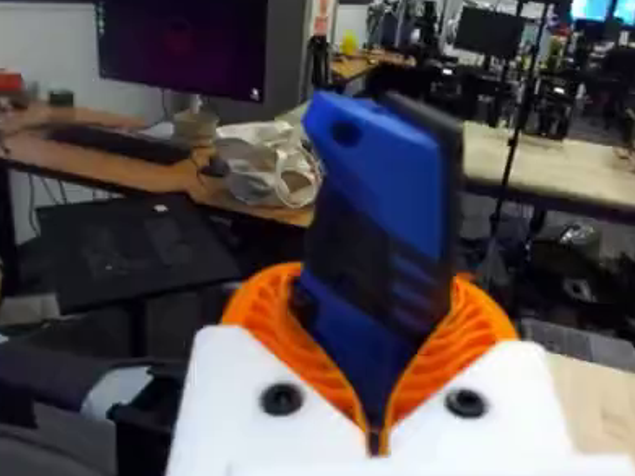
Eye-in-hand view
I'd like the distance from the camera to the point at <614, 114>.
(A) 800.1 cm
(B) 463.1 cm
(B)
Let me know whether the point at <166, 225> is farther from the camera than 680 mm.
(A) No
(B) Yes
(B)
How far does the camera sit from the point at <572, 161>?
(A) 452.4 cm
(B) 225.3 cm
(B)
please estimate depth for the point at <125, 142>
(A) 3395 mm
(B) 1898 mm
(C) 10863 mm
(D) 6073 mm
(B)
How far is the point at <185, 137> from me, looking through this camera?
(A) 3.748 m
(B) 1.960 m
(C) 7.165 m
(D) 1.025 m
(B)
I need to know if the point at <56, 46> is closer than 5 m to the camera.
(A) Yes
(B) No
(A)
